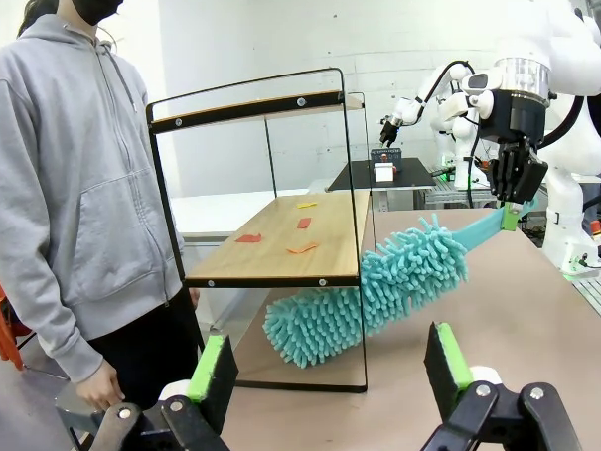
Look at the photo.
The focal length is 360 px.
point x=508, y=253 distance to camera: 28.1 inches
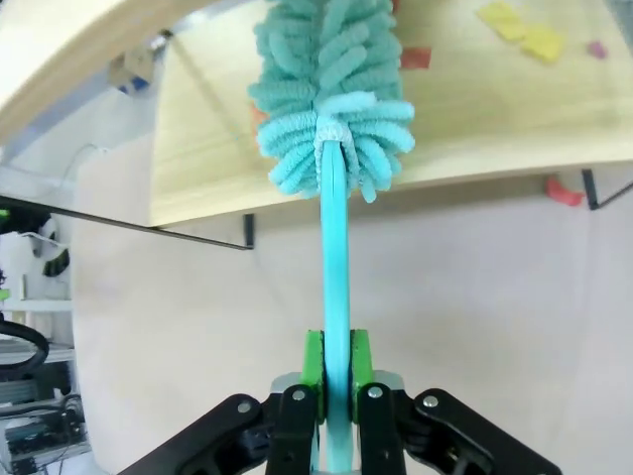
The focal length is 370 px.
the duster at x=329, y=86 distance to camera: 5.0 inches
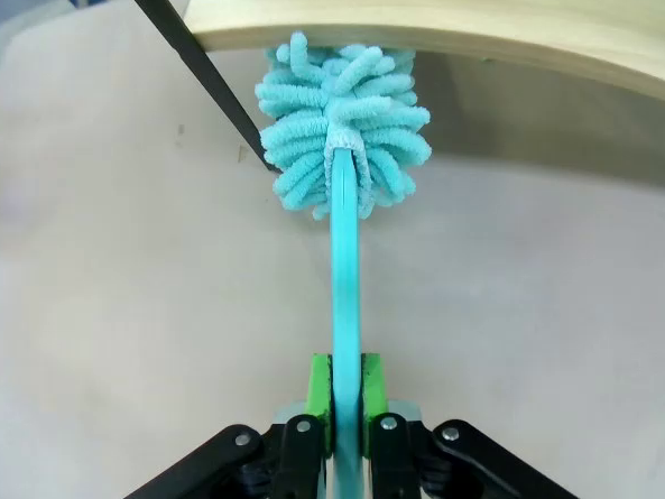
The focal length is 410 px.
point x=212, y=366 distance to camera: 11.0 inches
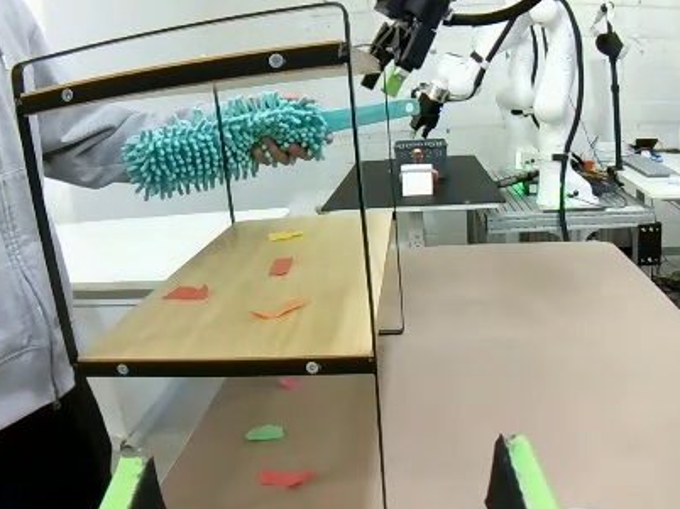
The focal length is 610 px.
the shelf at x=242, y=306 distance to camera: 18.0 inches
